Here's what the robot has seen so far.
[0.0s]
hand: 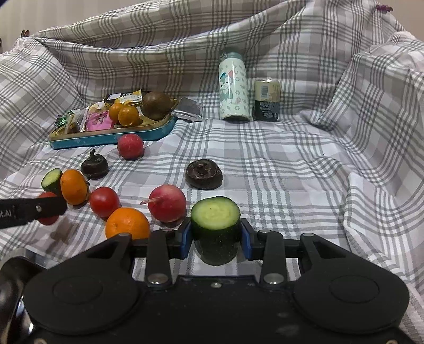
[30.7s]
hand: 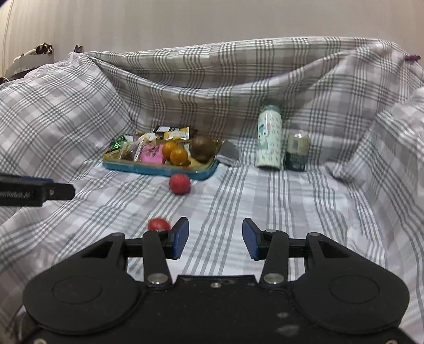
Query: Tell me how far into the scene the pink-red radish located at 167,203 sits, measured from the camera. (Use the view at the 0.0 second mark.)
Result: Approximately 16.9 cm.
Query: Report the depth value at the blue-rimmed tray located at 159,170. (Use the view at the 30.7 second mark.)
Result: The depth is 42.0 cm.
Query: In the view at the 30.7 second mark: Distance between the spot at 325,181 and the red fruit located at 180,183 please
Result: Straight line: 32.3 cm.
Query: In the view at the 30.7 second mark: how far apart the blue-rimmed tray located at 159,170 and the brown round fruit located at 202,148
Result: Estimated: 10.8 cm.
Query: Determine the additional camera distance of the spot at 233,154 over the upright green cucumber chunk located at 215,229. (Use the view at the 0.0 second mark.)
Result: It's 17.4 cm farther away.
